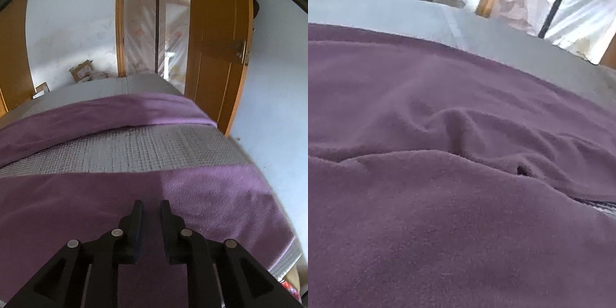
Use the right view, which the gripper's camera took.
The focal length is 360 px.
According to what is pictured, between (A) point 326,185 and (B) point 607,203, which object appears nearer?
(A) point 326,185

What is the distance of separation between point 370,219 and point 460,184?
44 millimetres

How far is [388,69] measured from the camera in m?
0.266

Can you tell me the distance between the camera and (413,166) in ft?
0.540

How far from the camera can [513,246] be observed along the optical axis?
0.150 metres

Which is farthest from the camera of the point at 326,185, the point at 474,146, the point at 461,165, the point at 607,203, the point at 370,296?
the point at 607,203

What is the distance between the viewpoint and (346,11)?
0.422 m

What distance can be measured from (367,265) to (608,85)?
0.551 m

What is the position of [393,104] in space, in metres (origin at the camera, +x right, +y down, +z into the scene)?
(-0.041, -0.032, 0.218)

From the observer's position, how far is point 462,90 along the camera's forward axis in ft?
0.925

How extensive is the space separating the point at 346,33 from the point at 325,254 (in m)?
0.234

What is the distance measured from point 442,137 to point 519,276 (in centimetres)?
8.7

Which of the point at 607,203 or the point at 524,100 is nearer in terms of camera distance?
the point at 607,203

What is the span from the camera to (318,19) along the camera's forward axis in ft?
1.194

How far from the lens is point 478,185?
16.3cm

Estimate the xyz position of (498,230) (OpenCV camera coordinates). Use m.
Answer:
(0.016, 0.033, 0.152)

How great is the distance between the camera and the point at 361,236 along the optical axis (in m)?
0.131

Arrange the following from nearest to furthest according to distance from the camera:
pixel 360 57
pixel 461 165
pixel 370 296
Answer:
1. pixel 370 296
2. pixel 461 165
3. pixel 360 57

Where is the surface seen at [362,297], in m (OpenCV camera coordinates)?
(-0.034, 0.048, 0.112)

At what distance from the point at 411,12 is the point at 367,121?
0.358 m

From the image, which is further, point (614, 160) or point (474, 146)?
point (614, 160)

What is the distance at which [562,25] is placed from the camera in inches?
72.56

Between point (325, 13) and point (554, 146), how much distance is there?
31.6 centimetres
